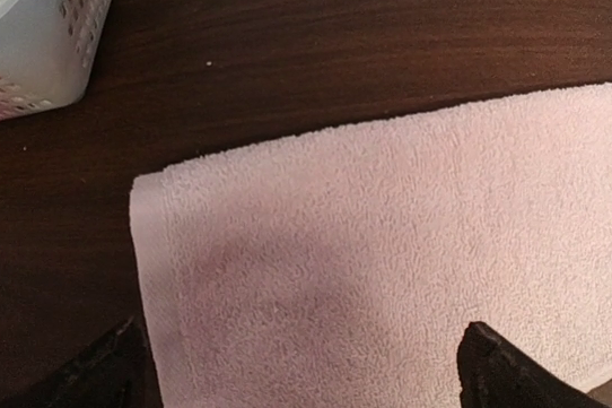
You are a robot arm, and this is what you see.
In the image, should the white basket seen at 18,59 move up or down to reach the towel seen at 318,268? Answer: Down
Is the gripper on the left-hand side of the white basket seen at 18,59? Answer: No
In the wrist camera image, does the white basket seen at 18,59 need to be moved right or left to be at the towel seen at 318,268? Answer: Right
